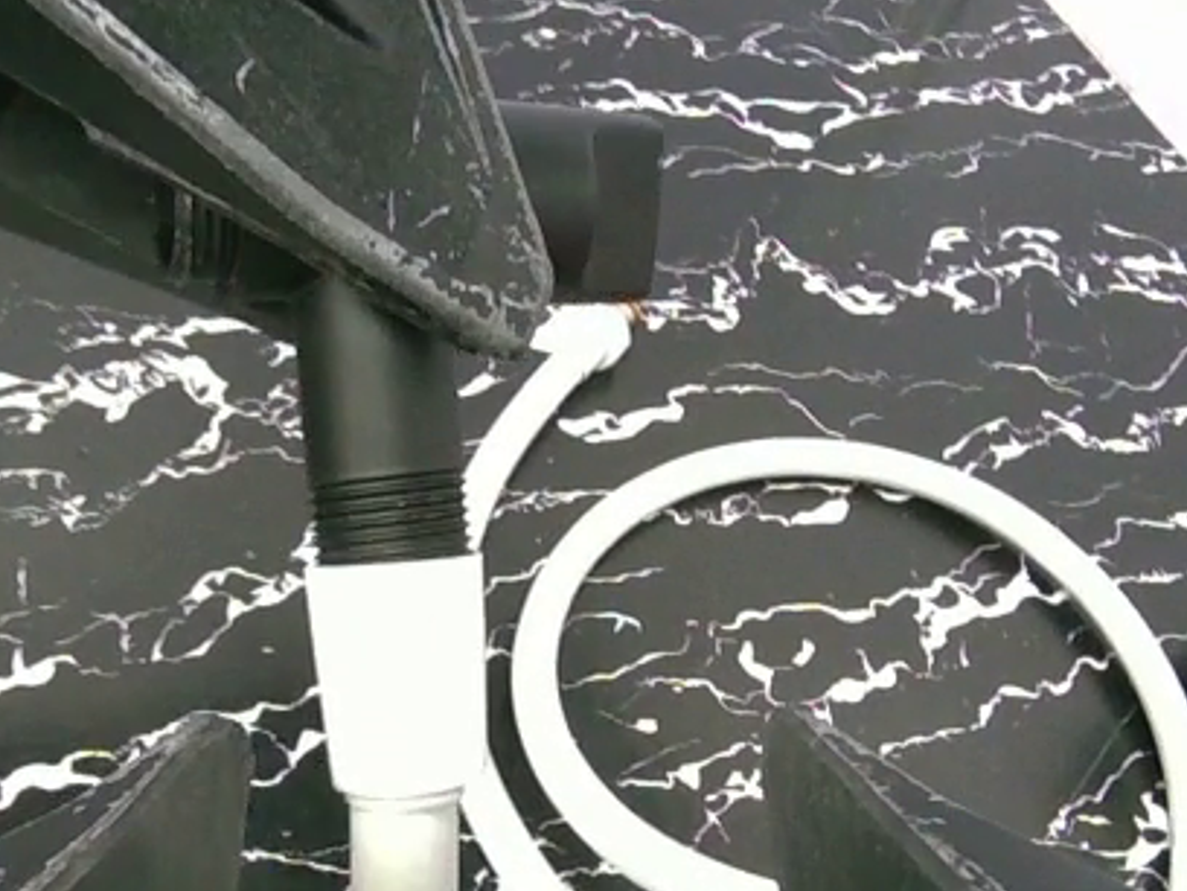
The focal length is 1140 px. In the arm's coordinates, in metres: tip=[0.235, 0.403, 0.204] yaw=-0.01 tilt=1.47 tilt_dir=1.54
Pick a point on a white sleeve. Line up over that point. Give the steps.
White sleeve: pixel (394, 656)
Spot straight below the gripper: (498, 731)
Error right in the image ≈ -0.015 m
Error up in the image ≈ 0.003 m
Image right, in the arm's axes = (cos(yaw), sin(yaw)) = (cos(-0.01), sin(-0.01)) = (1.000, -0.010)
Image up, in the arm's axes = (-sin(yaw), cos(yaw)) = (0.010, 1.000)
Move = error right × image right + error up × image up = -0.015 × (1.000, -0.010) + 0.003 × (0.010, 1.000) = (-0.015, 0.003) m
Target = tip + move = (0.235, 0.403) + (-0.015, 0.003) = (0.220, 0.406) m
Distance to move = √((-0.015)² + 0.003²) = 0.015 m
Lined up before moving (within 0.02 m)? 0.015 < 0.02, so yes
